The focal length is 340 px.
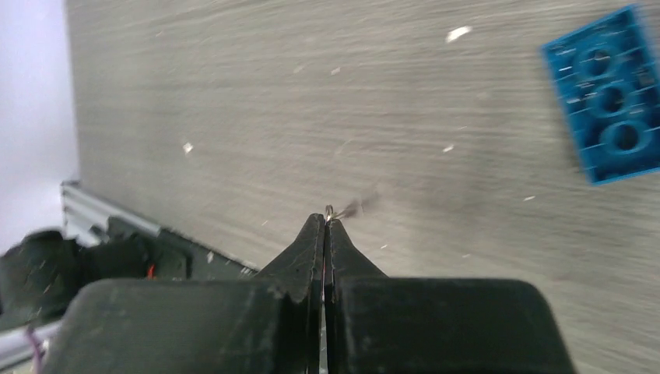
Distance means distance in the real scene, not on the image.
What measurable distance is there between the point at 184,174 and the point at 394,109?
25.2 centimetres

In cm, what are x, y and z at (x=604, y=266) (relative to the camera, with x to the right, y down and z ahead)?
(12.9, 3.7, 15.8)

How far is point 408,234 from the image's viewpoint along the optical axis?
8.48 inches

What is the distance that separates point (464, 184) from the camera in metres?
0.191

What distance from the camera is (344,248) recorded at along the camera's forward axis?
10.6 cm

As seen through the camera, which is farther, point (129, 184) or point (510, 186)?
point (129, 184)

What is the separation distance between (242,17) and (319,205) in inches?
6.75

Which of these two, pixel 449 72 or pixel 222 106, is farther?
pixel 222 106

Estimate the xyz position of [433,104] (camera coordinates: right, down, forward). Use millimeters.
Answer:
(60, -49, 196)

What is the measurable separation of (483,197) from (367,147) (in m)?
0.079

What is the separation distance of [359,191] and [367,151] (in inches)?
1.11

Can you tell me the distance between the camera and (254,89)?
0.282m

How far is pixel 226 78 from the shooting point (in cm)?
30.3

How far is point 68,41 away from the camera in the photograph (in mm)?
513

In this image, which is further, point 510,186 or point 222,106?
point 222,106

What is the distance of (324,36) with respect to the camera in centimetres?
23.4

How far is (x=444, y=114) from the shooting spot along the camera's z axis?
0.193 metres
